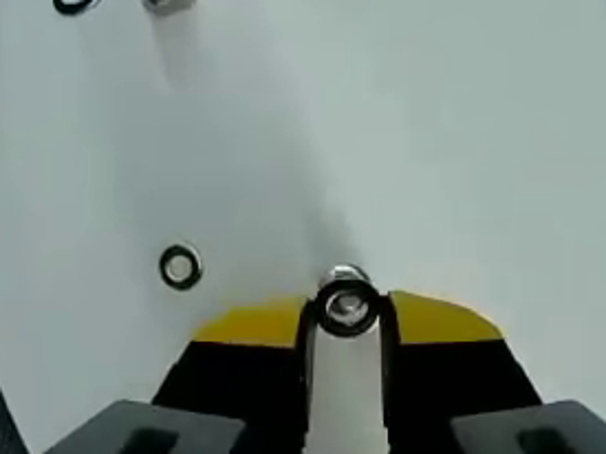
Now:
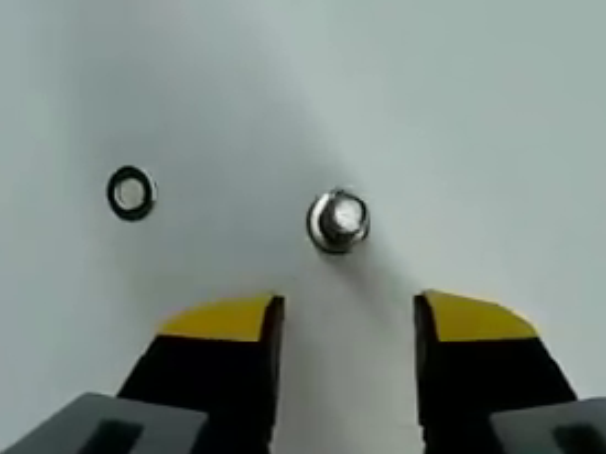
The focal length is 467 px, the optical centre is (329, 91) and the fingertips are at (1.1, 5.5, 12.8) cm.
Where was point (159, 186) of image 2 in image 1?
[204, 263]
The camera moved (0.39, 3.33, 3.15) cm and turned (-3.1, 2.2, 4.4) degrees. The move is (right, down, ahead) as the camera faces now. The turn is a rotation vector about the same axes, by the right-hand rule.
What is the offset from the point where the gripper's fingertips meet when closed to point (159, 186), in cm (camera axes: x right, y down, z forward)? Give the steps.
Same point in image 1: (204, 263)
Lens distortion: too large to triangulate
Depth by eye ≈ 15.2 cm
Right of the camera ≈ -5.9 cm
Down from the camera ≈ 3.3 cm
From the fingertips = (right, down, depth) - fingertips = (-5.9, 3.3, 15.2) - (1.1, 5.5, 12.8) = (-7.0, -2.2, 2.4) cm
Between the fingers? no
